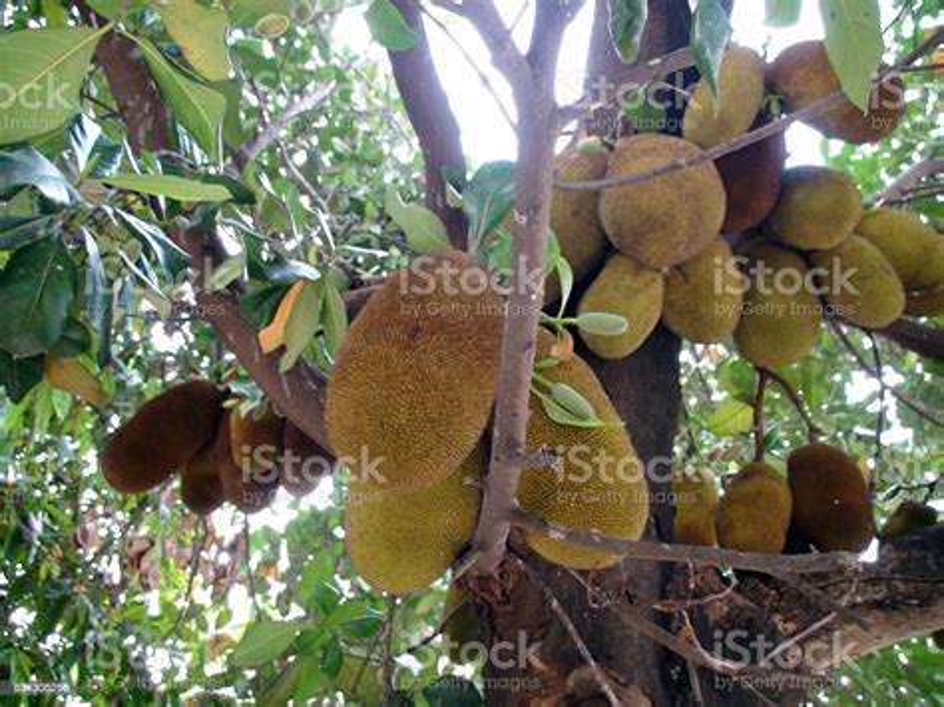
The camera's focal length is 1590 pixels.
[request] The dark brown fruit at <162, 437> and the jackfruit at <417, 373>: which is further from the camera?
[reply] The dark brown fruit
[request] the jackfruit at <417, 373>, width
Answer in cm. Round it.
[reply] 23 centimeters
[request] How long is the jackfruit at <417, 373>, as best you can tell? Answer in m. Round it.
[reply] 0.35 meters
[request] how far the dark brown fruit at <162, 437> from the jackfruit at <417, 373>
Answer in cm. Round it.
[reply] 103 centimeters
